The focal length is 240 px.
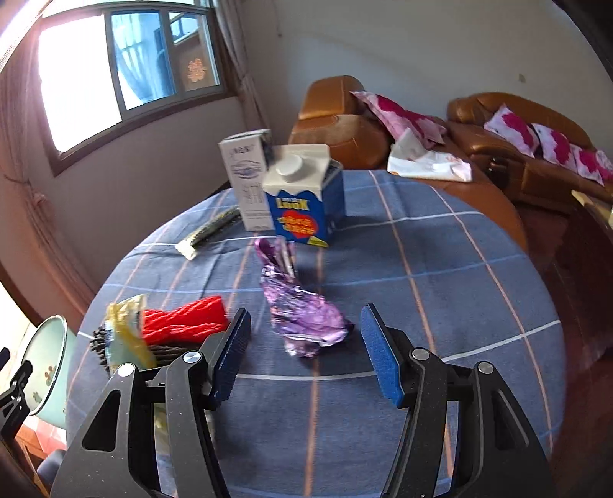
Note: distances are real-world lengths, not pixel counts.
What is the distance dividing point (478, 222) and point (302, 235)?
0.230 meters

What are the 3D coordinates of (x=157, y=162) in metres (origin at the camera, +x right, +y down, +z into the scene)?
(-0.968, -0.583, 1.276)

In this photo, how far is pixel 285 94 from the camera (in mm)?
2076

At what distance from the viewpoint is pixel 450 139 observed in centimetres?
143.1

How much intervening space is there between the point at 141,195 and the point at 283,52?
1.949 meters

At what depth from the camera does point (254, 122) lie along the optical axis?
2133 millimetres

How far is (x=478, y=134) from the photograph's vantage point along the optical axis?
47.20 inches

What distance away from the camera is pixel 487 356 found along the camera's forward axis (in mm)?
126

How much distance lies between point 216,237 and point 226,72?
91.80 inches

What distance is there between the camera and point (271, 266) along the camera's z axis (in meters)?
0.212

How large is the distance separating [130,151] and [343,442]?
1.603 meters

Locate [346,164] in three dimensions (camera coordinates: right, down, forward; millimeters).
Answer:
(194, -387, 996)

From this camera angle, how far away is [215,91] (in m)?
1.722

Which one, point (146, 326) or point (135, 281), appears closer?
point (146, 326)

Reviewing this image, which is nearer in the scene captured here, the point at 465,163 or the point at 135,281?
the point at 135,281

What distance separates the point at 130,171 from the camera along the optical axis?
3.564 ft

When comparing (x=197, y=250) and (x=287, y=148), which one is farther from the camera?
(x=197, y=250)

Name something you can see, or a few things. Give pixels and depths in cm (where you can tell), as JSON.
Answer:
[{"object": "crumpled purple foil wrapper", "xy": [303, 310], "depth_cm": 16.5}, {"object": "white milk carton", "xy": [249, 184], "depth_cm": 27.9}, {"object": "table", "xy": [460, 287], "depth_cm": 18.4}, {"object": "red net", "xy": [184, 320]}, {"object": "blue LOOK carton", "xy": [307, 195], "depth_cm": 24.0}]
